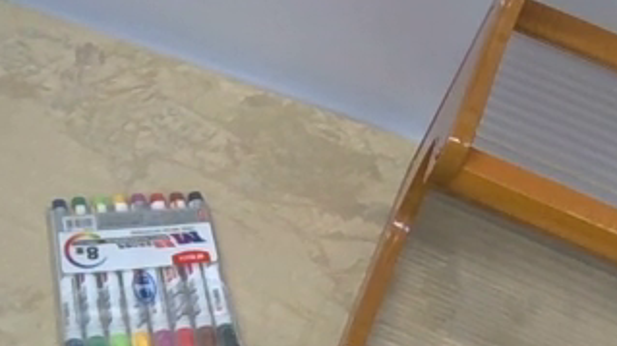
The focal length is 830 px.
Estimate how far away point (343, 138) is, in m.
0.597
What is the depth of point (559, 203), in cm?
38.0
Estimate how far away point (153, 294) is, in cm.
48.5
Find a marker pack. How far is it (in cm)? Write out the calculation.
Position in the image: (144, 294)
Endpoints: (58, 307), (225, 287)
Span in pixels = √((225 - 58)² + (307 - 287)²) = 168 px
Real span ≈ 9.8 cm
Distance from the camera = focal length × real span / span in pixels = 830 × 9.8 / 168 = 48.4 cm
